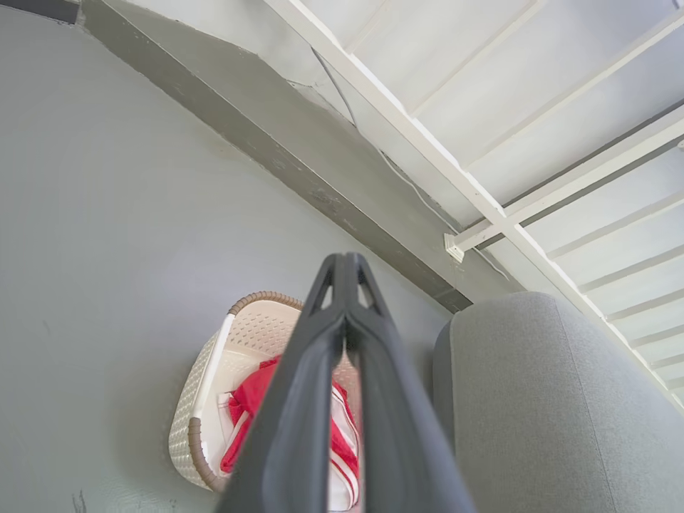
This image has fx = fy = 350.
(1) What's the depth to the basket @ (201, 399)?
Solution: approximately 32.2 centimetres
(2) What's the depth to the surface at (64, 243)?
Solution: approximately 43.4 centimetres
(3) What's the depth to the surface at (568, 229)?
Solution: approximately 110.4 centimetres
(4) What's the depth to the surface at (211, 176)?
Solution: approximately 64.9 centimetres
(5) What's the depth to the surface at (521, 214)?
Solution: approximately 90.1 centimetres
(6) What's the depth to the surface at (33, 183)?
Solution: approximately 43.8 centimetres
(7) How far off is the surface at (127, 306) from whoever took this picture?
Solution: approximately 45.4 centimetres
